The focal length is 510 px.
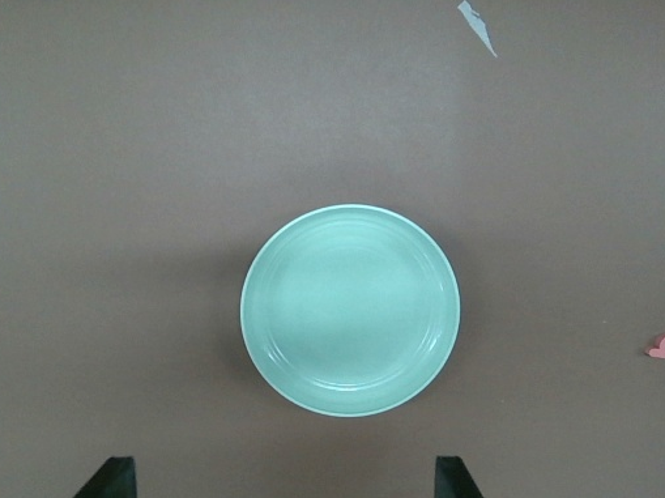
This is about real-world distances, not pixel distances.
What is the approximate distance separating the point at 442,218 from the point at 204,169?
220 millimetres

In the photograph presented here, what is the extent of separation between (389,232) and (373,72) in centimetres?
13.9

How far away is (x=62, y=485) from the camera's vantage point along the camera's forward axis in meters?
0.487

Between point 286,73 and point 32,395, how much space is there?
1.270ft

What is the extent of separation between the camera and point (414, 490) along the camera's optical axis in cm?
50.6

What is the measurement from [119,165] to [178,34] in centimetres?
12.3

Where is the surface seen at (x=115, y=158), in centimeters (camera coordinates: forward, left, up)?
(44.7, 19.3, 8.0)

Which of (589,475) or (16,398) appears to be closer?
(16,398)

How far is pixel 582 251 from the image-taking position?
48.1 centimetres

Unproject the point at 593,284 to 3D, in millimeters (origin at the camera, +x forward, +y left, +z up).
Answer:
(486, -249, -34)

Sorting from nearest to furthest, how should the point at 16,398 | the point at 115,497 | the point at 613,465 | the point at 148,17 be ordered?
the point at 115,497, the point at 148,17, the point at 16,398, the point at 613,465

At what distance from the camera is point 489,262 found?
1.568 feet

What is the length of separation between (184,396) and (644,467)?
18.68 inches

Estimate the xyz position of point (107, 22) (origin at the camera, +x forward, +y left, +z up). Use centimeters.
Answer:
(43.2, 19.1, 19.1)

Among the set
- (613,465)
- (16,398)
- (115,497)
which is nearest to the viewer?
(115,497)

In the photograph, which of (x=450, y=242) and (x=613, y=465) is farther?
(x=613, y=465)

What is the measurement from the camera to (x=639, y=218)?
0.479 m

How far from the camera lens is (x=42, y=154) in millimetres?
444

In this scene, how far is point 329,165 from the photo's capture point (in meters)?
0.458

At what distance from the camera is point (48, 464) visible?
48.3cm

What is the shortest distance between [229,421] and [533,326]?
12.21 inches

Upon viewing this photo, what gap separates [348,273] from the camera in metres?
0.469

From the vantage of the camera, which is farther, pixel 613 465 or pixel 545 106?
pixel 613 465
